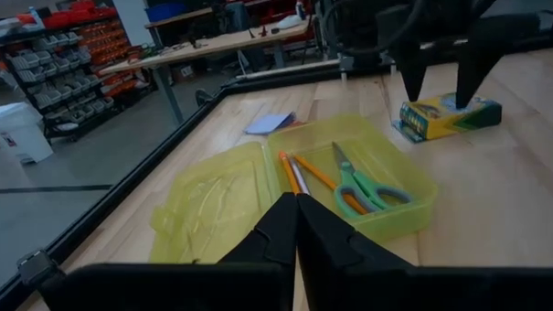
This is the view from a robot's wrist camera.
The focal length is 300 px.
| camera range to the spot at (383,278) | 42mm |
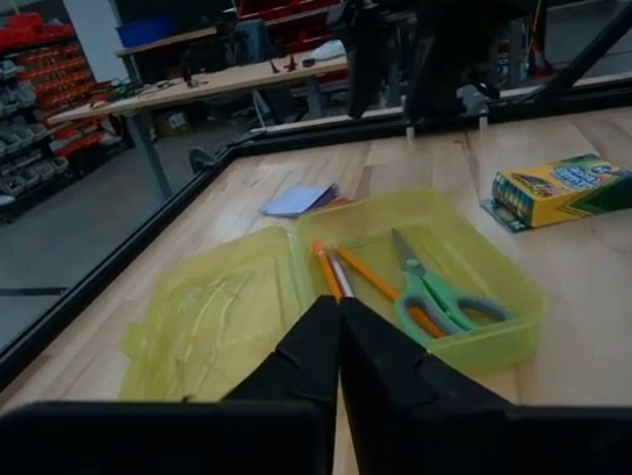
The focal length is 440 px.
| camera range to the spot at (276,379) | 65mm |
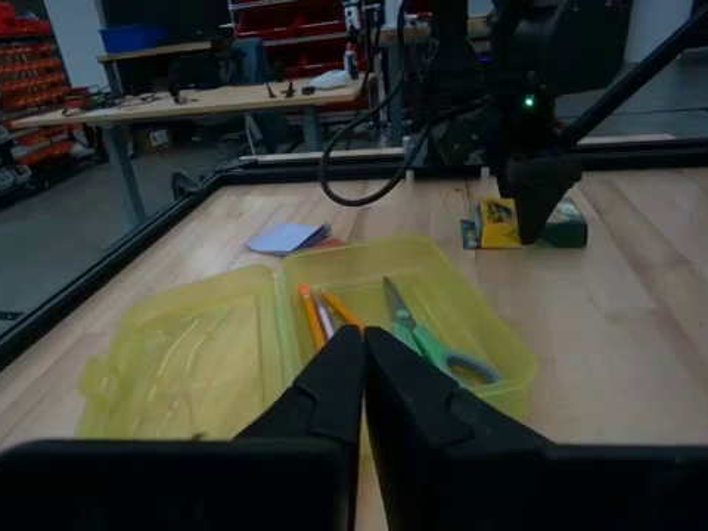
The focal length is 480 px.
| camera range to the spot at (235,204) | 709mm |
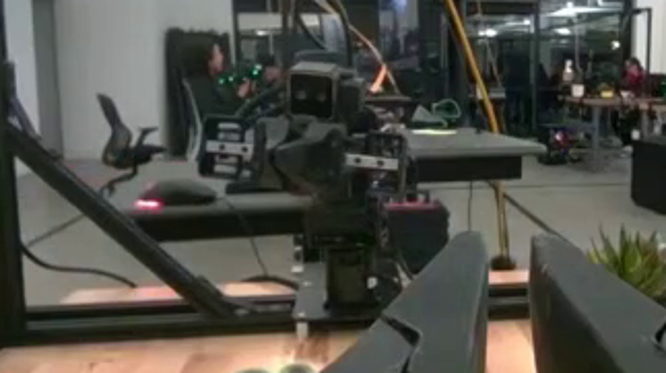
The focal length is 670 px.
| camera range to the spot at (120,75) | 5776mm |
